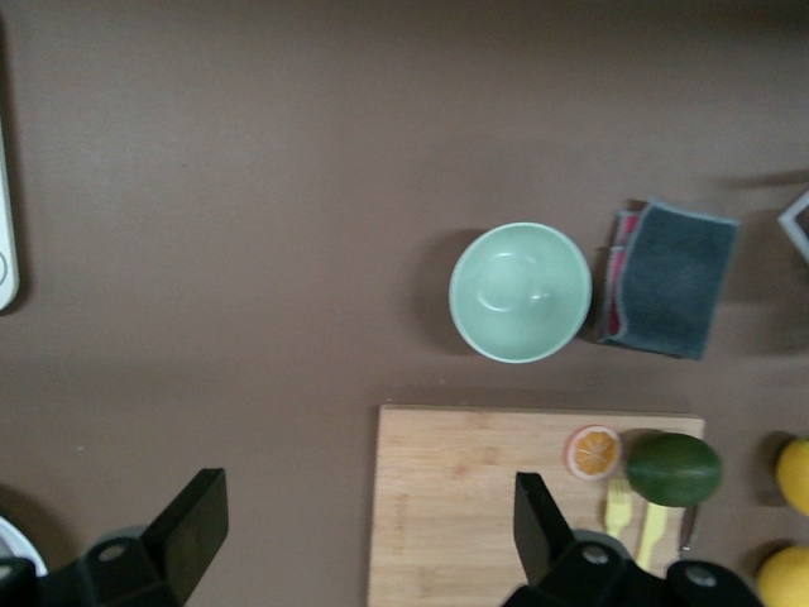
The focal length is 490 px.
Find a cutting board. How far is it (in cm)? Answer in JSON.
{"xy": [448, 460], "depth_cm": 47.6}
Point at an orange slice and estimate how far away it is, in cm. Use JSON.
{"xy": [594, 449], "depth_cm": 48.3}
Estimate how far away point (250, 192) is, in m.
0.432
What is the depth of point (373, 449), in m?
0.483
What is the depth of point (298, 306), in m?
0.453
